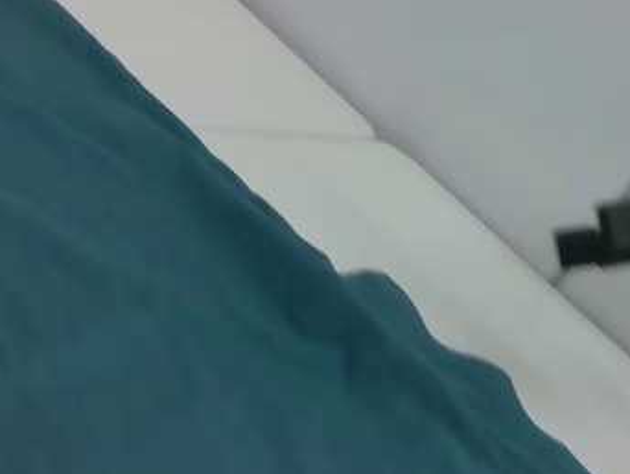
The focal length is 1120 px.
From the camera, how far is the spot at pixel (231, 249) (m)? 0.549 m
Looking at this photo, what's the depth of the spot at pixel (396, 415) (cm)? 50.9 cm
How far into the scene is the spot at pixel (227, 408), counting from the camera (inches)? 17.3 in
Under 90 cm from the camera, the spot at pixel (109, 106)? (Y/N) Y
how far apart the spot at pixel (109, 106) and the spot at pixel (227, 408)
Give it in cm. 22.2 cm
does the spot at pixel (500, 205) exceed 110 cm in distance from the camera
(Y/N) N
